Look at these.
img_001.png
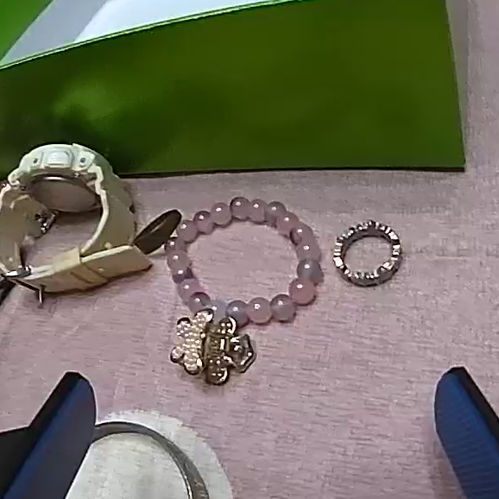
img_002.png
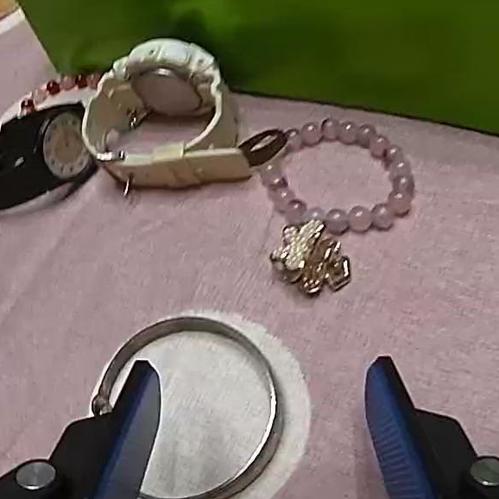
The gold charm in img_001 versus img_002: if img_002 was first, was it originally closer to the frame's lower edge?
no
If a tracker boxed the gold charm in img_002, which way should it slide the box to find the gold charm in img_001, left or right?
left
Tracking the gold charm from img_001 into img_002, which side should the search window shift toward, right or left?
right
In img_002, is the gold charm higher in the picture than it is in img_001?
yes
